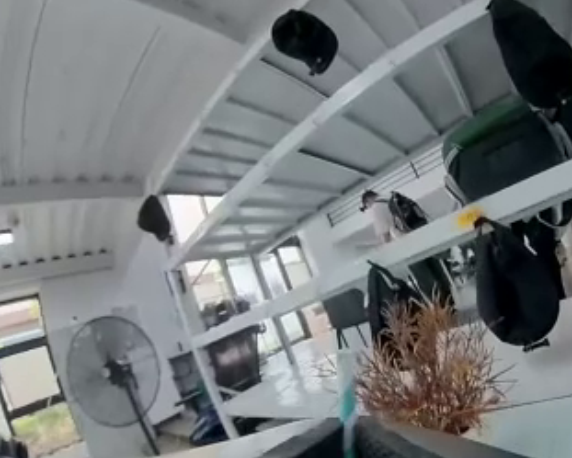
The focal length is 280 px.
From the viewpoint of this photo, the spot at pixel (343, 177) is 4 ft away.
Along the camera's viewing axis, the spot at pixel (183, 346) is 14 ft out.
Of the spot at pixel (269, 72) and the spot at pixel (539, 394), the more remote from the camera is the spot at pixel (269, 72).
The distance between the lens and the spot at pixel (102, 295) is 13 ft.
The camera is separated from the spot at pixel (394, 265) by 2 ft.
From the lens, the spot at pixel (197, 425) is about 5 ft away.
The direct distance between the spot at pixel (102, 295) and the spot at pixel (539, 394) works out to 17 ft.
